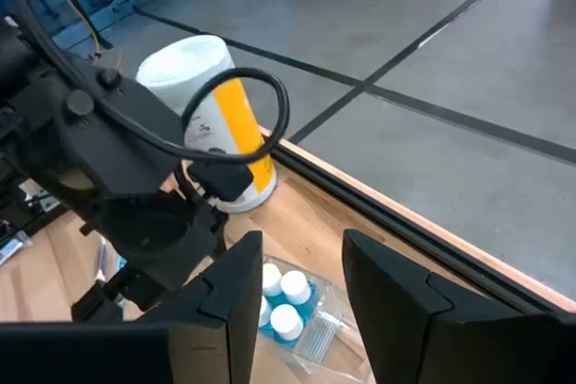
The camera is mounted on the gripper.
The arm's lateral step to align the jaws with the yellow label is 6 centimetres to the left.
The axial distance from the jaws to the yellow label is 29 centimetres.
